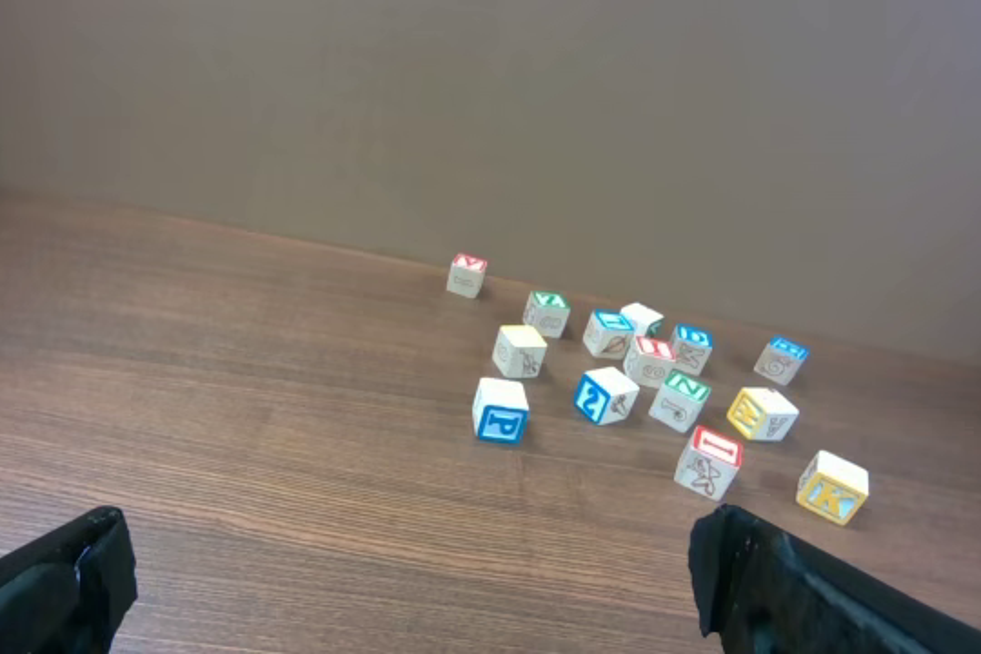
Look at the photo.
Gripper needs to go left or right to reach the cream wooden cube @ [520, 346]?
From what I can see, right.

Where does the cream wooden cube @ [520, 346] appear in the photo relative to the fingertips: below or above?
In the photo, the cream wooden cube @ [520, 346] is above the fingertips.

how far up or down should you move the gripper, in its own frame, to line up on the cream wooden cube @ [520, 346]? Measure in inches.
You'd move 5.5 inches down.

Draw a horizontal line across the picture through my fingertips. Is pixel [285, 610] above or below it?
In the picture, pixel [285, 610] is below the fingertips.

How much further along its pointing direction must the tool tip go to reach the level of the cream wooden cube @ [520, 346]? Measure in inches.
13.0 inches along the approach axis.

